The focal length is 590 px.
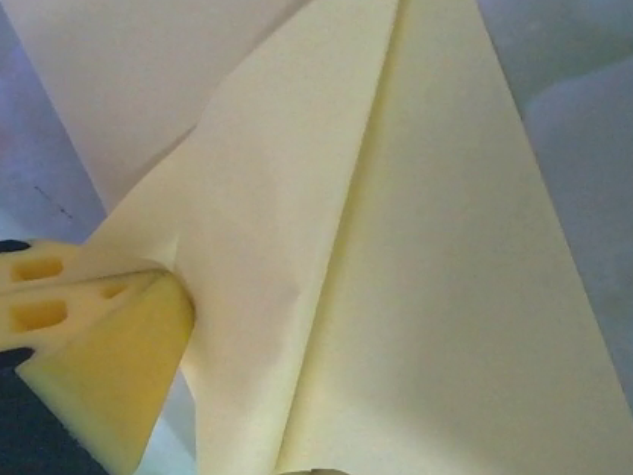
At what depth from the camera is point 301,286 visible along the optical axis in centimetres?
10.6

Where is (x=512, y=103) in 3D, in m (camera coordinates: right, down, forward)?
(0.024, -0.017, 0.075)

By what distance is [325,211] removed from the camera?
9.8cm

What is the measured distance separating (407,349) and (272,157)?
0.131ft

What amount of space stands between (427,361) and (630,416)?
0.099ft

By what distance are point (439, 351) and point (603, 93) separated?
0.045 meters

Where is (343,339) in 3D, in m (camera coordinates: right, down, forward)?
(0.005, 0.018, 0.106)

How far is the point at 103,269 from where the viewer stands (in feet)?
0.404

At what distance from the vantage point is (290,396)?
0.119 m

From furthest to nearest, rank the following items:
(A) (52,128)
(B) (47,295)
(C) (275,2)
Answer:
(A) (52,128) → (B) (47,295) → (C) (275,2)

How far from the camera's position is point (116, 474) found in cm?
10.9

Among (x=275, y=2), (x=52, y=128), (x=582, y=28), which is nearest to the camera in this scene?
(x=582, y=28)

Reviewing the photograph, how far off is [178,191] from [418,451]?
0.068m

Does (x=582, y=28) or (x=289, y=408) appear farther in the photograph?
(x=289, y=408)

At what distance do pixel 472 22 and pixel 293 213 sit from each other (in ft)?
0.140

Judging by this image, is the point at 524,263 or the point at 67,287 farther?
the point at 67,287

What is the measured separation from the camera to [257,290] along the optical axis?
0.374 ft

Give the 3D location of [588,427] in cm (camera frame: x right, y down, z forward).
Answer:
(3.8, 2.6, 8.1)

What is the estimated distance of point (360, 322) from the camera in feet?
0.335

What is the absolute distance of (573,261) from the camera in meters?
0.076

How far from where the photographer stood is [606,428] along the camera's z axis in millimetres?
80

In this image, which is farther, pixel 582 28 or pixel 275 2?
pixel 275 2
